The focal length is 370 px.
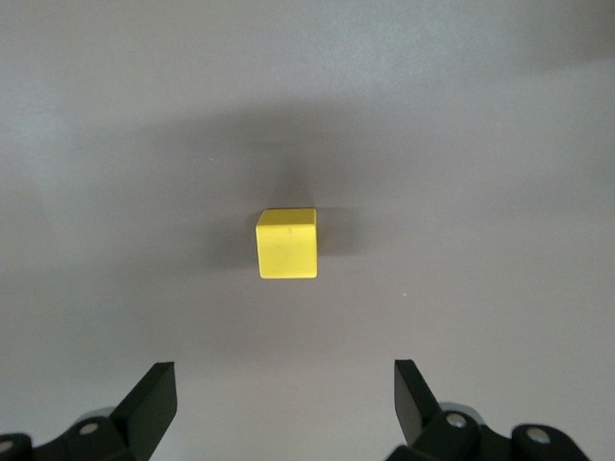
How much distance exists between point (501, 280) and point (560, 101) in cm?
17.0

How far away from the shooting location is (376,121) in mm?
320

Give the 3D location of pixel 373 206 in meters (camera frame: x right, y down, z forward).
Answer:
(0.059, -0.023, 0.348)

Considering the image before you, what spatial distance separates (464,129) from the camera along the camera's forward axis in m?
0.319

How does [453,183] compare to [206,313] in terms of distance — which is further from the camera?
[206,313]

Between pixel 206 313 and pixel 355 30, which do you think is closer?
pixel 355 30

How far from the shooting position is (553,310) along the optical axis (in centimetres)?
37.7

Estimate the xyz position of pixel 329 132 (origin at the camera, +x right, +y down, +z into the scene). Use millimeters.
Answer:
(17, -88, 326)

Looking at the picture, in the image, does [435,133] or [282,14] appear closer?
[282,14]

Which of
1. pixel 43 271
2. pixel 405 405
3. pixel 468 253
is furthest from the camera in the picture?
pixel 43 271

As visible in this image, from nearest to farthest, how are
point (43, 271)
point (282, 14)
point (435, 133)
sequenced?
point (282, 14), point (435, 133), point (43, 271)

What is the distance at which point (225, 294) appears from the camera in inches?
15.30

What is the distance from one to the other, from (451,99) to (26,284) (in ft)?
1.521

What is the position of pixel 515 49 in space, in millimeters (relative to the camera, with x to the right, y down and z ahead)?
(165, -147, 295)

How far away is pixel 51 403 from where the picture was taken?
456mm

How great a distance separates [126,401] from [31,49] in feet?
1.101

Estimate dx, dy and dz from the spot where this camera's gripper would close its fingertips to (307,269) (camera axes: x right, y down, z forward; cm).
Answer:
(0.9, -2.8, 15.3)

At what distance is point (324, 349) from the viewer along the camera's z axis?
408 mm

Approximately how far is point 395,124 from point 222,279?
8.90 inches

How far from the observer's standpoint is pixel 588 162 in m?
0.324

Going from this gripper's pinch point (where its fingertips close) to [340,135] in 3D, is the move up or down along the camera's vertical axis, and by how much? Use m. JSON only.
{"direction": "up", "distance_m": 0.144}

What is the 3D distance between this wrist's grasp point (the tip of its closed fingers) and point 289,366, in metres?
0.271

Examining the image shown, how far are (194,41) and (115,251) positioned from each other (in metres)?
0.217

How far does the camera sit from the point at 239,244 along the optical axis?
36.8cm

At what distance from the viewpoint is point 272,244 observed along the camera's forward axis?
0.312 meters

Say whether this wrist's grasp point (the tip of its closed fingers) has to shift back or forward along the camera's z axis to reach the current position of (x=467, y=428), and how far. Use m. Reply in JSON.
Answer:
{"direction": "back", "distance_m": 0.064}

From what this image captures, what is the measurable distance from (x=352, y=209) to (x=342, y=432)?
284 mm
